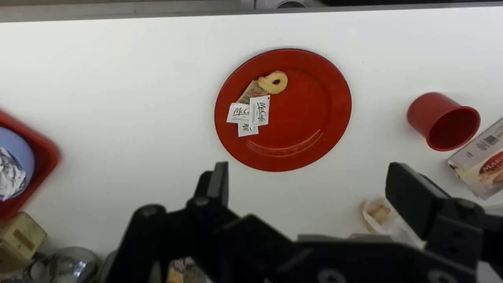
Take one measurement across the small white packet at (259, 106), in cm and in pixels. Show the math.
Real span ≈ 6.0 cm
Edges: (258, 125), (260, 96)
Span in the image = √((260 − 258)² + (125 − 96)²) = 29 px
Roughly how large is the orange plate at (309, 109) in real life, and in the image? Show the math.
Real span ≈ 26.0 cm
Edges: (215, 110), (350, 110)
Span in the image = 350 − 215 = 135 px
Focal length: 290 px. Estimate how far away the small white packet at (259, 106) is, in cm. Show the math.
Depth = focal length × real span / span in the image = 290 × 6.0 / 29 = 60.0 cm
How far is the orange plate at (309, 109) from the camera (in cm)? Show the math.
Depth = focal length × real span / span in the image = 290 × 26.0 / 135 = 55.9 cm
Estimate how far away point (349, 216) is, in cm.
74.3
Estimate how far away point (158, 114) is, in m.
0.561
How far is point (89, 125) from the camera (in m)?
0.566
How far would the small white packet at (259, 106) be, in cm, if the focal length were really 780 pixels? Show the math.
Depth = focal length × real span / span in the image = 780 × 6.0 / 29 = 161.4 cm
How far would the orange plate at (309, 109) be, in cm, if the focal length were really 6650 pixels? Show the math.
Depth = focal length × real span / span in the image = 6650 × 26.0 / 135 = 1280.7 cm
